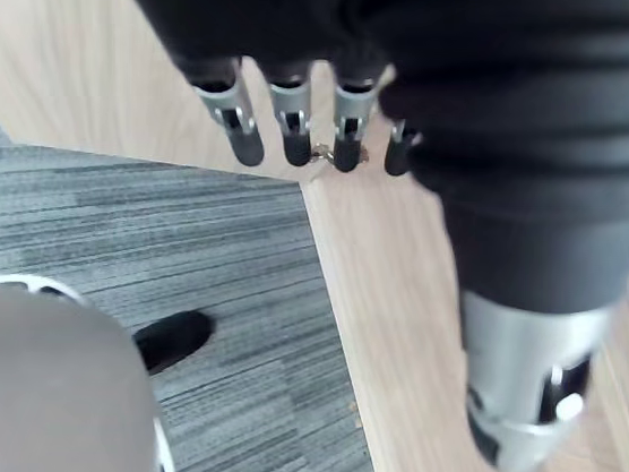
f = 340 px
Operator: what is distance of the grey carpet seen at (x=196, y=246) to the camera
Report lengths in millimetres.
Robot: It's about 596 millimetres away.
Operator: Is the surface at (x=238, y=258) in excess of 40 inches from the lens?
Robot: Nope
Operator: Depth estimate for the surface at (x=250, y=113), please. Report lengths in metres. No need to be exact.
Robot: I'd estimate 0.13 metres.
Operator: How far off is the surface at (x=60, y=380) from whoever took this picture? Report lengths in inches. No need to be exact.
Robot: Roughly 6 inches from the viewpoint.
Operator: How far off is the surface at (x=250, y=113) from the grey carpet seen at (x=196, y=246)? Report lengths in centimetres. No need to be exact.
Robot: Around 50 centimetres, point to point.
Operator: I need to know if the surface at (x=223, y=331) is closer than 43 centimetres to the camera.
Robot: Nope
